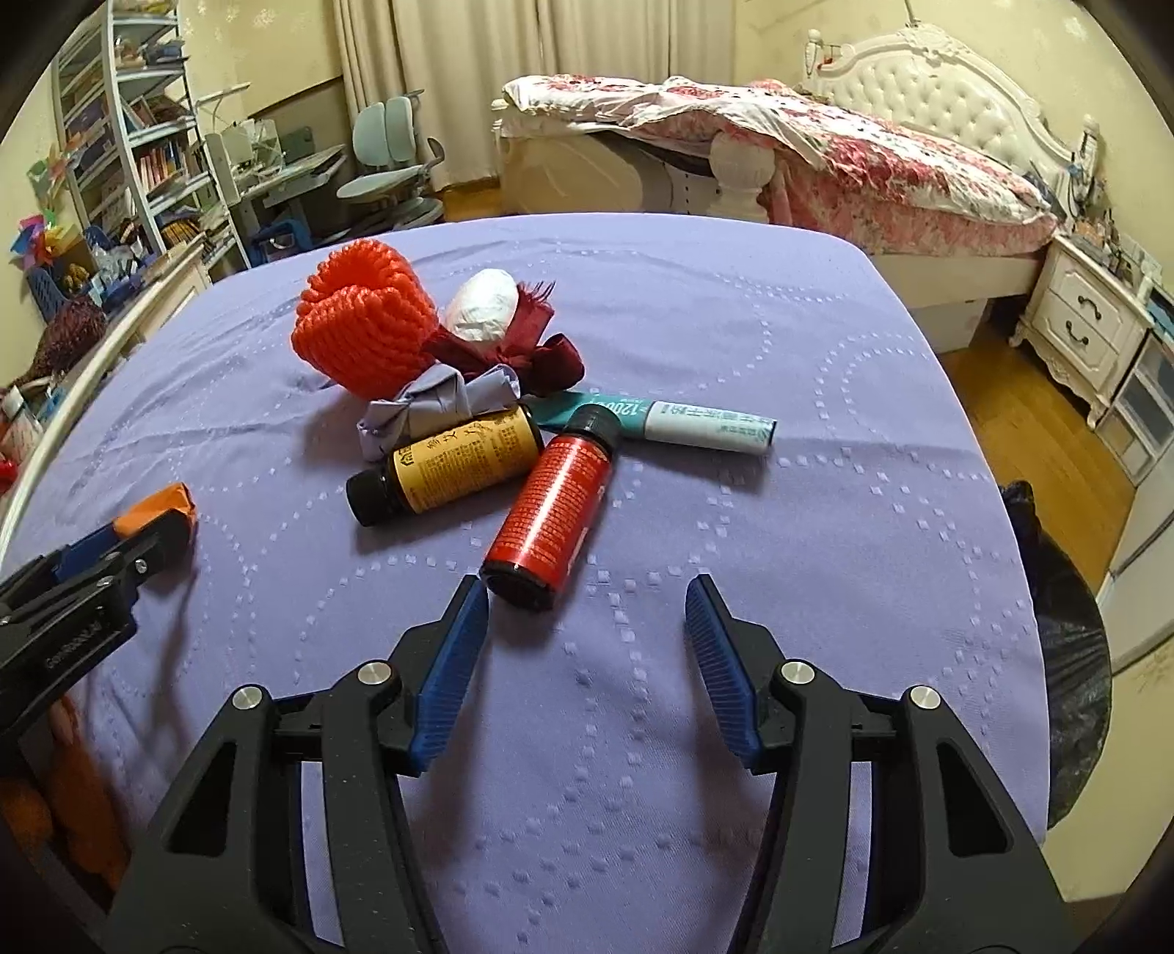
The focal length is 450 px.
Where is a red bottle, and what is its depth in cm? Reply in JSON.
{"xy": [558, 500], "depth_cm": 13.3}
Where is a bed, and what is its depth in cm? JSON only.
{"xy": [844, 155], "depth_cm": 51.0}
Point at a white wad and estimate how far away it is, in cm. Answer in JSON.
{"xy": [481, 305], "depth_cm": 18.1}
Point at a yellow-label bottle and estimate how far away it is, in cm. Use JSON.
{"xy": [463, 463], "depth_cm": 14.7}
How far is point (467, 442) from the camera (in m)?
0.147
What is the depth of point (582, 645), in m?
0.122
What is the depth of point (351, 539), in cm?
15.1
